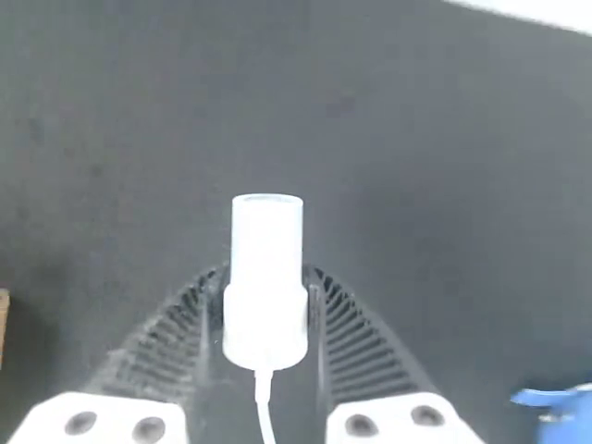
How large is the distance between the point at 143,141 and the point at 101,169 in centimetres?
3.1

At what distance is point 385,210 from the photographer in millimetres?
299

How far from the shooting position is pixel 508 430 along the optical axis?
0.284 metres

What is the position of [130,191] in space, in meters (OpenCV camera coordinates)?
(-0.100, -0.016, 0.265)

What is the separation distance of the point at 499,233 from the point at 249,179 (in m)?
0.192

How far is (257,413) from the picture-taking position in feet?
0.823

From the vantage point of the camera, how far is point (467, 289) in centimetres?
30.1

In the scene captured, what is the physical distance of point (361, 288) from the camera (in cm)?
28.4

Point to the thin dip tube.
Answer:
[265, 407]

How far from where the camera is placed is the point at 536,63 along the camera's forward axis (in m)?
0.357

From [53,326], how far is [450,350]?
25.1 cm

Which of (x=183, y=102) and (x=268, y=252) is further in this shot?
(x=183, y=102)

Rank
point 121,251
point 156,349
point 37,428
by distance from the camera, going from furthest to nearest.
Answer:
point 121,251
point 156,349
point 37,428

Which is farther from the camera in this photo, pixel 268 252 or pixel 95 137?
pixel 95 137

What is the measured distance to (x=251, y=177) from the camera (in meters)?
0.282

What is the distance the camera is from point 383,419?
0.076 meters

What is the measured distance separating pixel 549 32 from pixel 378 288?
27.5 centimetres

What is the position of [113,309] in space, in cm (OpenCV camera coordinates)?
(-10.4, 5.4, 24.8)
